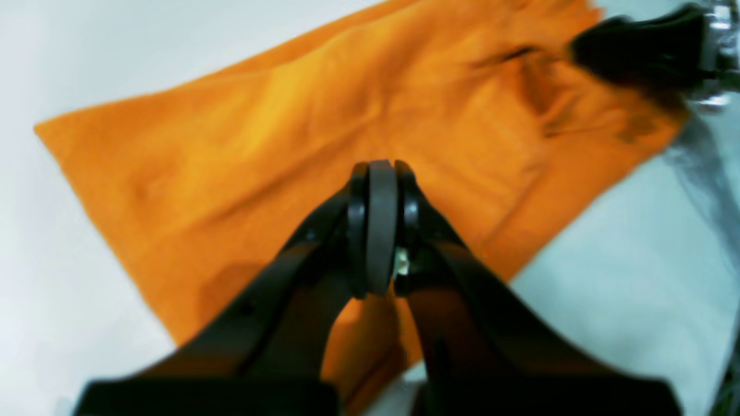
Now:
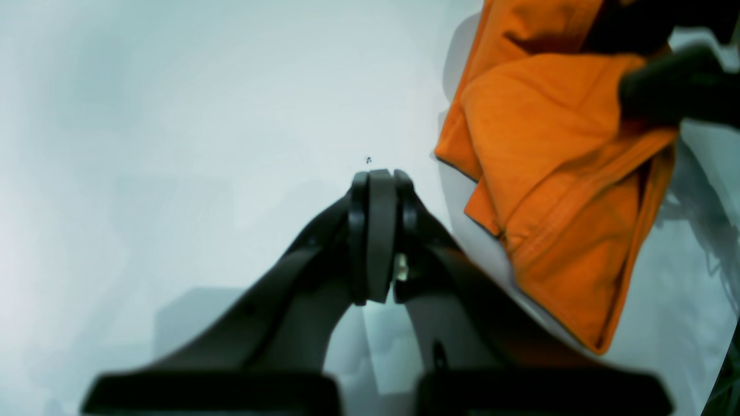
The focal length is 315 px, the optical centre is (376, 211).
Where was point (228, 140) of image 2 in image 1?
out of view
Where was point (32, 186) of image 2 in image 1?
out of view
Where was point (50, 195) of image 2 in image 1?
out of view
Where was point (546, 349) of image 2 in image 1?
on the gripper
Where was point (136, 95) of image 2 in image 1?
out of view
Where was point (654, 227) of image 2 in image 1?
hidden
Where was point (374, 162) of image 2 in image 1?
out of view
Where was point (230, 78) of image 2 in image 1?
out of view
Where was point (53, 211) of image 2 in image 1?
out of view
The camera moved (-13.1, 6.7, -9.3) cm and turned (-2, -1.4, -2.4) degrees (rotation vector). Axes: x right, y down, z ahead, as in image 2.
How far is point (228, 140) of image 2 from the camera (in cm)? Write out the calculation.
Match in image 1: out of view, so can't triangulate
Estimated depth ~ 15.3 cm
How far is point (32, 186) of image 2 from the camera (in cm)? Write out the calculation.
Match in image 1: out of view, so can't triangulate
Estimated depth ~ 12.3 cm
